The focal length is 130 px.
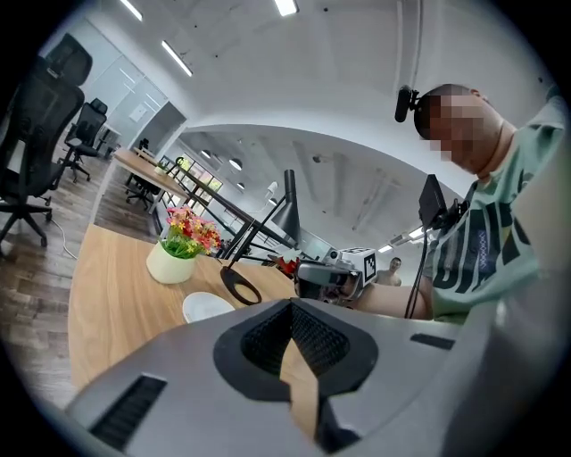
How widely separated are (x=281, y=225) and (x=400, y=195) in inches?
141.92

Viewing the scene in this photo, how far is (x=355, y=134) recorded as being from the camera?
111.5cm

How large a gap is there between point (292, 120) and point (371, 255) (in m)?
1.911

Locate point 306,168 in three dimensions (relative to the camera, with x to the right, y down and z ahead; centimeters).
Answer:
(63.1, -214.3, 438.2)

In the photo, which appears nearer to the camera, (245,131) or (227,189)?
(245,131)

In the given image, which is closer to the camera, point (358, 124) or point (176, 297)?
point (176, 297)

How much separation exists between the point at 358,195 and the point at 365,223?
1544 millimetres

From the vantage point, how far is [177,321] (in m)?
0.202

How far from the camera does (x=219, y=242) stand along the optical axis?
328mm

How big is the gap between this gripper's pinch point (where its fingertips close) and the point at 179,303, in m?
0.321

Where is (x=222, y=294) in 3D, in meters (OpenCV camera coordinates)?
(-0.218, 0.213, 0.399)

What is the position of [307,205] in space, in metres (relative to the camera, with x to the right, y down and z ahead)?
(0.971, -1.246, 6.711)

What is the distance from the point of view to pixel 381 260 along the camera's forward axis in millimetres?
5628

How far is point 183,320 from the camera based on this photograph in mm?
214

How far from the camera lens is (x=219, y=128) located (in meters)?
2.262

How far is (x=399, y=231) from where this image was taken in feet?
12.152

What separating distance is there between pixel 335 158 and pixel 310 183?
1859 millimetres

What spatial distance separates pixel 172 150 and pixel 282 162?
5182mm

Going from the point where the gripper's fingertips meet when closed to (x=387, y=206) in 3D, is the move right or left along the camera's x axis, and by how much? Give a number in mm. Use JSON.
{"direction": "right", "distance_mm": 2778}

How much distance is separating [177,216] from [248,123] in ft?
7.389

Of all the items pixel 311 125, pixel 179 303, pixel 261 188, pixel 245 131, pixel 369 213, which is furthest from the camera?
pixel 261 188

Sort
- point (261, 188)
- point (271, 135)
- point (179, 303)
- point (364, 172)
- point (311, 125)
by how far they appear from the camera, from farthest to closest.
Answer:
point (261, 188) > point (364, 172) > point (271, 135) > point (311, 125) > point (179, 303)

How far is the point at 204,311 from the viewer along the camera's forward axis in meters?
0.264

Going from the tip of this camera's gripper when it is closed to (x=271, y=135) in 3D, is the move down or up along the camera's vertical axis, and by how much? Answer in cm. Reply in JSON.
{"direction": "up", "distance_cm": 143.9}

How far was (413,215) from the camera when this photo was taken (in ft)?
9.102

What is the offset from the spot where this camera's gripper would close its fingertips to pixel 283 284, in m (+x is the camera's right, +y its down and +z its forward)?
(-0.042, 0.323, 0.792)

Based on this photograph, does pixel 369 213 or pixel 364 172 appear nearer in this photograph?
pixel 364 172
